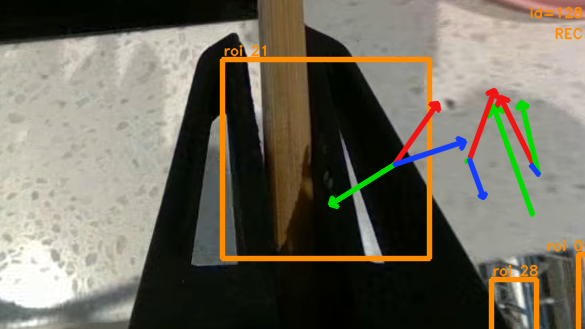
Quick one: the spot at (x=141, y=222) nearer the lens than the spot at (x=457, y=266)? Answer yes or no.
No.
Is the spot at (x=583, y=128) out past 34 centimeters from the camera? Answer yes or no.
No.
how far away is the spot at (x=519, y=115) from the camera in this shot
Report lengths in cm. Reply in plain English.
That's 26.0 centimeters.
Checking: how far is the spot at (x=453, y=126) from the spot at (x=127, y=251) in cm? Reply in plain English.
My estimate is 12.7 centimeters.
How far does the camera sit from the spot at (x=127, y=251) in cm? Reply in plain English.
It's about 23.5 centimeters away.
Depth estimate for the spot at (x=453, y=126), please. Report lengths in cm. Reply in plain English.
Close to 25.6 centimeters.
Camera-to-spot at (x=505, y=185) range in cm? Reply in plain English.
Roughly 25.9 centimeters from the viewpoint.
